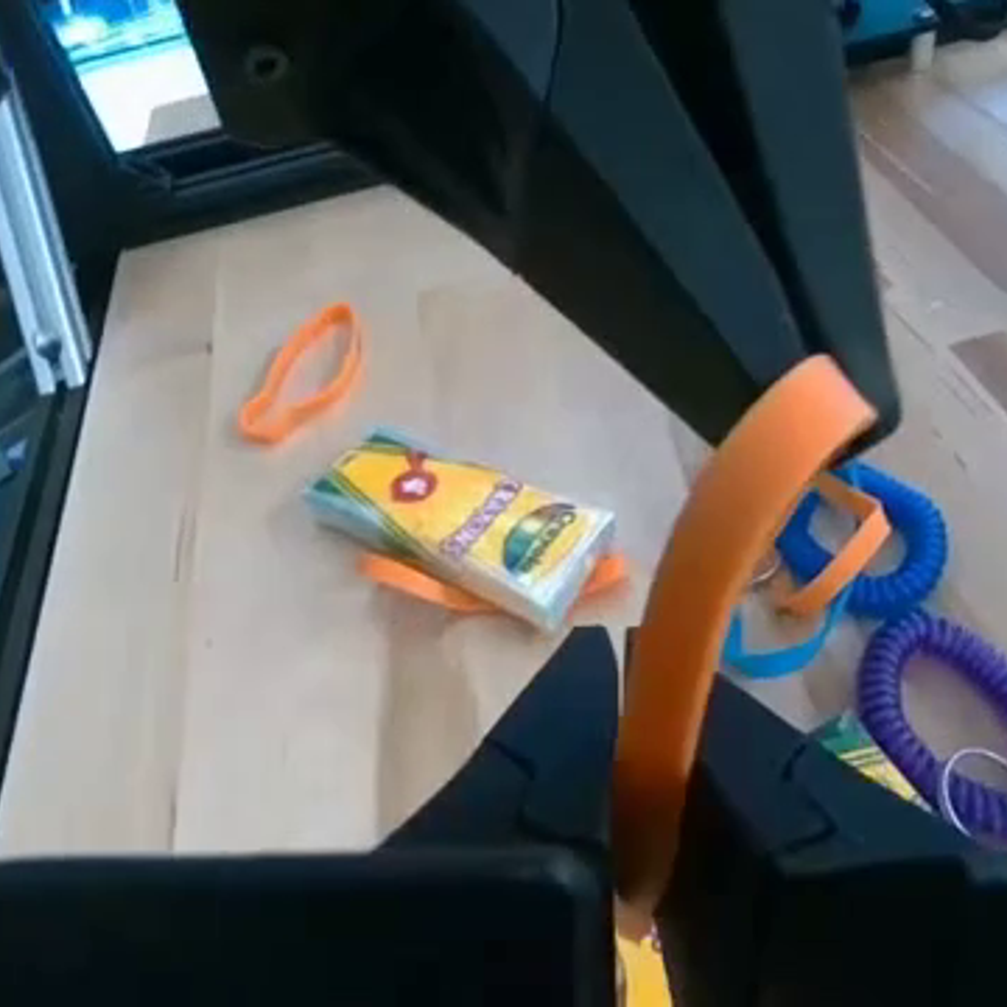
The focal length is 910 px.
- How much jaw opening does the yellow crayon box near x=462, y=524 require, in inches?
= 1.5
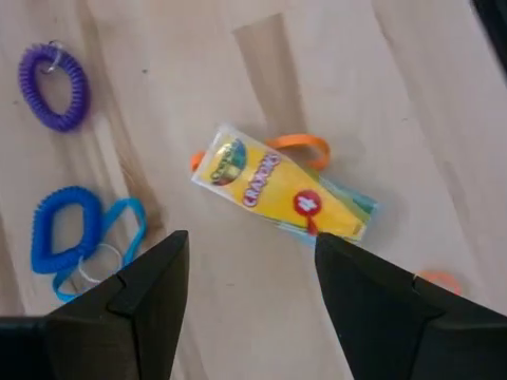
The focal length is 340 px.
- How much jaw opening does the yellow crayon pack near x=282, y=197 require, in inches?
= 1.3
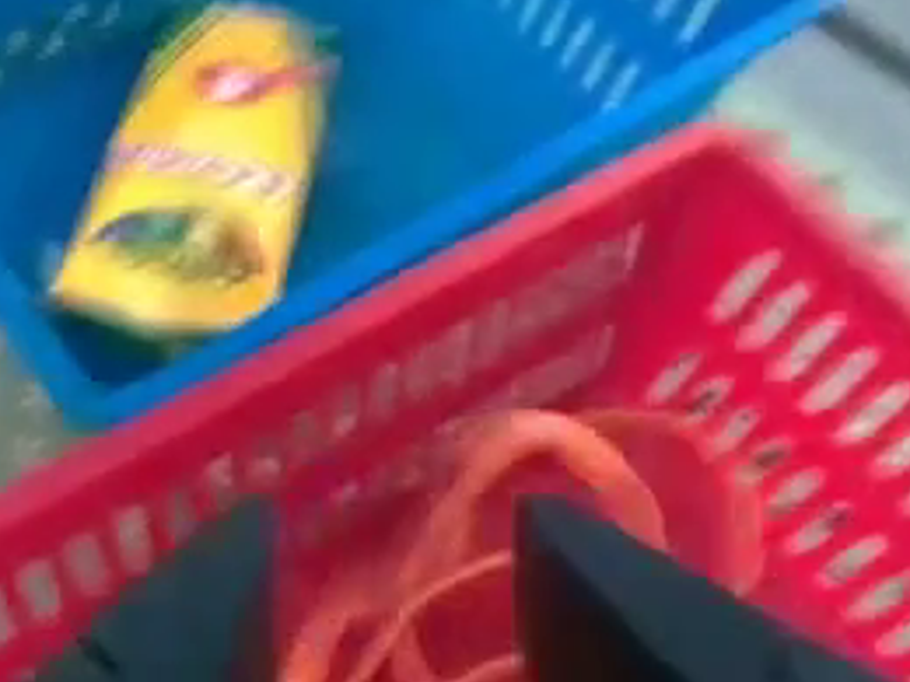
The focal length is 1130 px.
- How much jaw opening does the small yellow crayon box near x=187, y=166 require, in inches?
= 1.5
